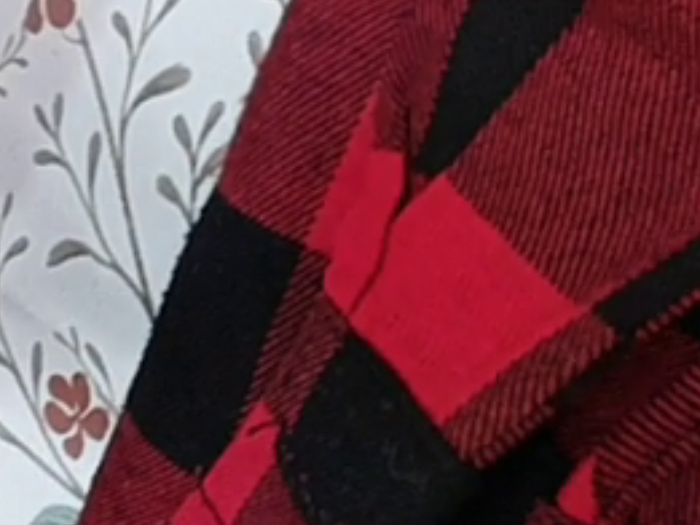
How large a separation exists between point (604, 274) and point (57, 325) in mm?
102

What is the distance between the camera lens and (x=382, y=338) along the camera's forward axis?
10.8 cm

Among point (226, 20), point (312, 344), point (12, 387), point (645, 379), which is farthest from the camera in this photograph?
point (12, 387)

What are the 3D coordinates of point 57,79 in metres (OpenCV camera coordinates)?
(-0.053, -0.033, 0.157)

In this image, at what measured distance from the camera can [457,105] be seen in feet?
0.35

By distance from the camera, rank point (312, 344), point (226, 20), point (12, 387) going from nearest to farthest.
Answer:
1. point (312, 344)
2. point (226, 20)
3. point (12, 387)

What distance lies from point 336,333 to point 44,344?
0.234ft

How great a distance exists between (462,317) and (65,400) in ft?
0.28

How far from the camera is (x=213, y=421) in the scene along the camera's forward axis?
0.418ft

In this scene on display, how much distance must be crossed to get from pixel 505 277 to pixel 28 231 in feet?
0.32

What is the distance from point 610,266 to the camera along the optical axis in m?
0.10

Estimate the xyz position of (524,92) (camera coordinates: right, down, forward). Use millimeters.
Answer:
(20, -20, 103)

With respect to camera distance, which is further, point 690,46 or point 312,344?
point 312,344

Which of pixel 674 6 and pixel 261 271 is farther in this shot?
pixel 261 271

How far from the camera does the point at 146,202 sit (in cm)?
14.6

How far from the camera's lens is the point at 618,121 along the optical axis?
97 mm

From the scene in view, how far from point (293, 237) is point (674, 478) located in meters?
0.06

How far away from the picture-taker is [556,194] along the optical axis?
0.10 m

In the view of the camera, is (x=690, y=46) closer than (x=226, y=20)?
Yes

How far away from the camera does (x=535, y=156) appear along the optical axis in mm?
102

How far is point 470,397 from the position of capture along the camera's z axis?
0.317 ft

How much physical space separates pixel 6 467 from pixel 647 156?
13.3 centimetres

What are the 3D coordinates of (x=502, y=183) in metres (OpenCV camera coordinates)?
(0.017, -0.009, 0.104)
